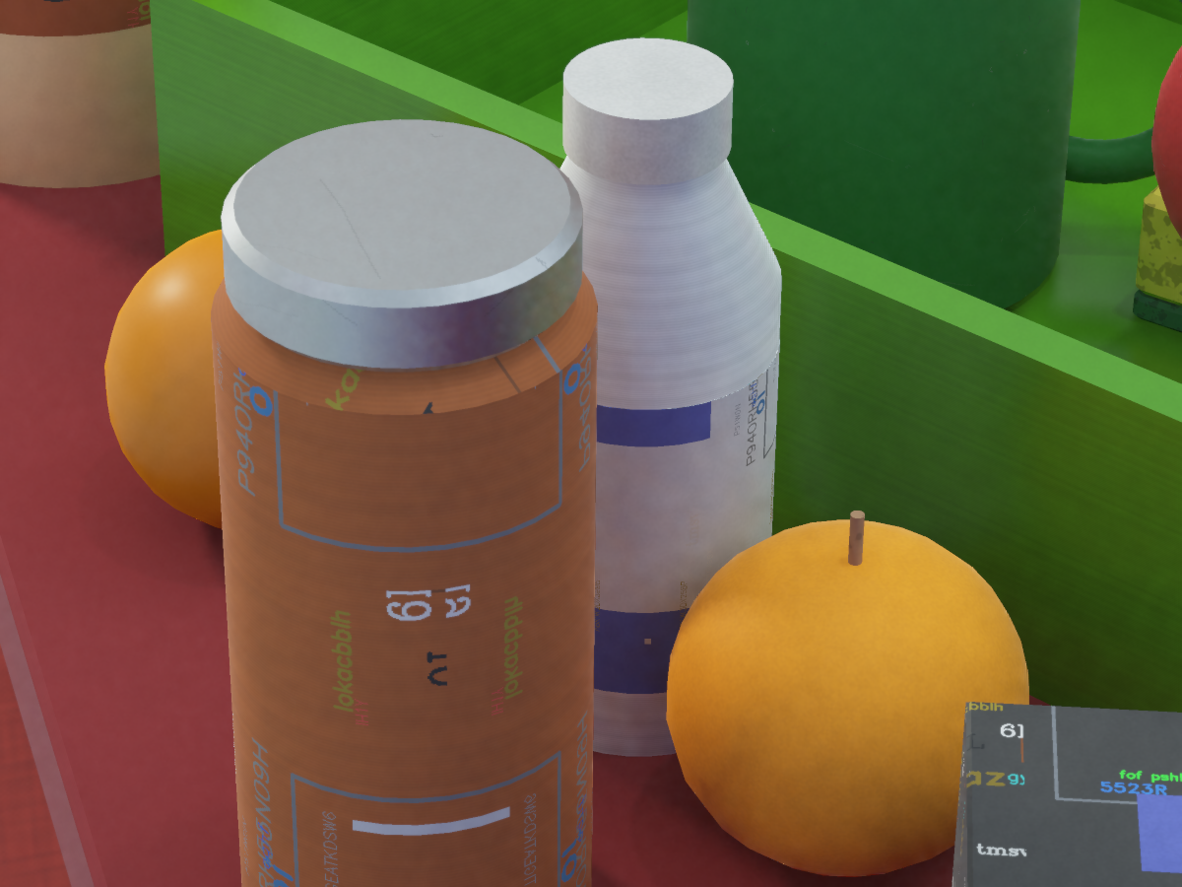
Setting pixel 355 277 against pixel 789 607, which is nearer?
pixel 355 277

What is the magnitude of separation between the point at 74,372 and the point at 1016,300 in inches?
8.19

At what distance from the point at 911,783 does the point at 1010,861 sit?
0.248ft

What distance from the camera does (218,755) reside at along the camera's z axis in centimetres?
74.2

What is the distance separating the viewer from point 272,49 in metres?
0.826

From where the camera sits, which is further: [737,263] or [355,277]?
[737,263]

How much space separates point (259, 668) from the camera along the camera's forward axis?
652 millimetres

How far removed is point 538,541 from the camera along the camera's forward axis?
2.079ft

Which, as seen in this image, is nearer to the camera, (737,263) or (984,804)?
(984,804)

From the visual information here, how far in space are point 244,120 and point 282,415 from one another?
236mm

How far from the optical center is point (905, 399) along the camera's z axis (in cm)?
74.7

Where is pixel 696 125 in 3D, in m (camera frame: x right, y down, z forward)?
(0.018, -0.055, 0.681)

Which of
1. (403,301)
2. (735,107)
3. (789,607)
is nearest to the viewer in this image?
(403,301)

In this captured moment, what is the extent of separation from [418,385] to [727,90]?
106mm

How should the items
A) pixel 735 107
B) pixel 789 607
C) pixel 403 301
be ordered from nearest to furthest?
pixel 403 301 → pixel 789 607 → pixel 735 107

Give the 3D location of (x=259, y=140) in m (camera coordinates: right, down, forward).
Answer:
(-0.071, -0.065, 0.842)

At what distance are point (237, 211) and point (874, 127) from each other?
0.793ft

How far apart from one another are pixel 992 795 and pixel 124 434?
0.767 ft

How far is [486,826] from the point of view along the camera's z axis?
0.659 metres

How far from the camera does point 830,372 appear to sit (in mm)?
757

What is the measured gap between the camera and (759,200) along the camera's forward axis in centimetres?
85.2

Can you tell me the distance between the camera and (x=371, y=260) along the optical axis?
60.9 centimetres

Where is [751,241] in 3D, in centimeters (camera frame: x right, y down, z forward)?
(2.9, -3.6, 70.1)
